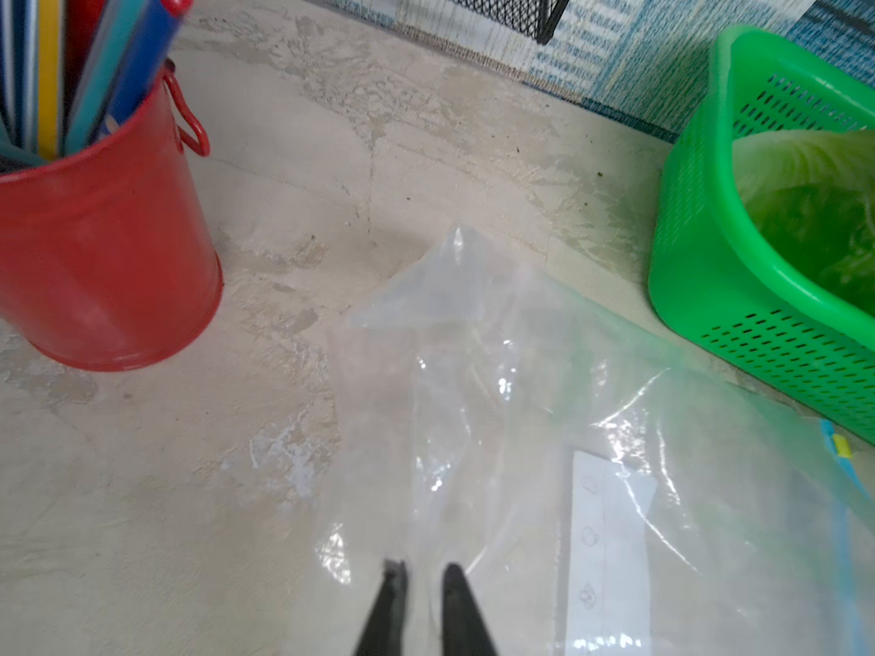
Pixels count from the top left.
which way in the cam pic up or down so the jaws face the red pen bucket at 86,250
up
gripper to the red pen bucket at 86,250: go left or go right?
left
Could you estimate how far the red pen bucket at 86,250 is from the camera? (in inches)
4.9
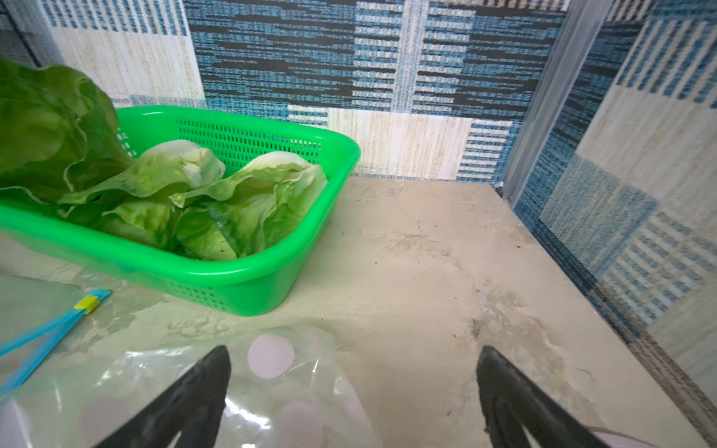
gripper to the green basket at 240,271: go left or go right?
left
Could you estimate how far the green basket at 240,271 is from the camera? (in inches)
6.4
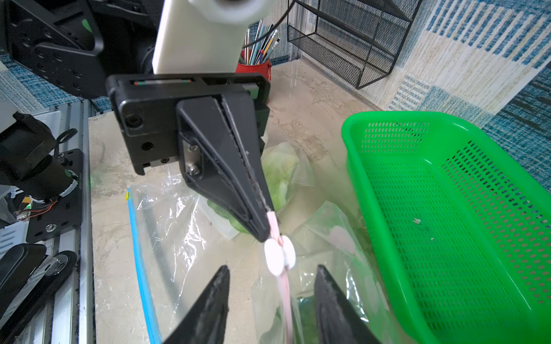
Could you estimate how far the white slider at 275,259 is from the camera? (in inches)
3.8
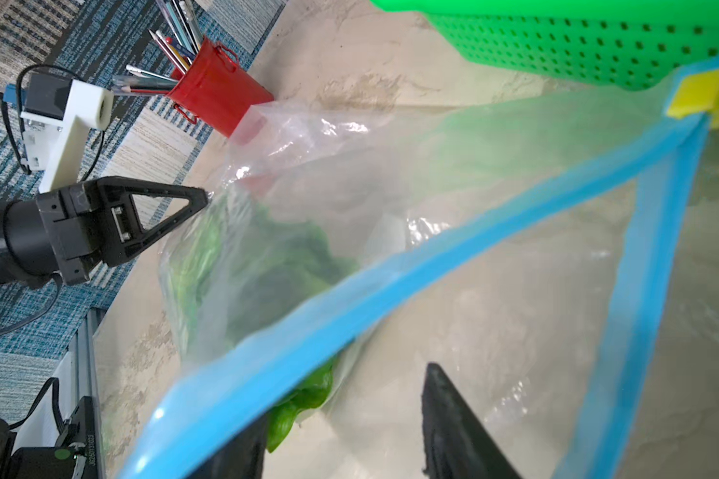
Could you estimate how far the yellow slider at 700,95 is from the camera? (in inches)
4.2
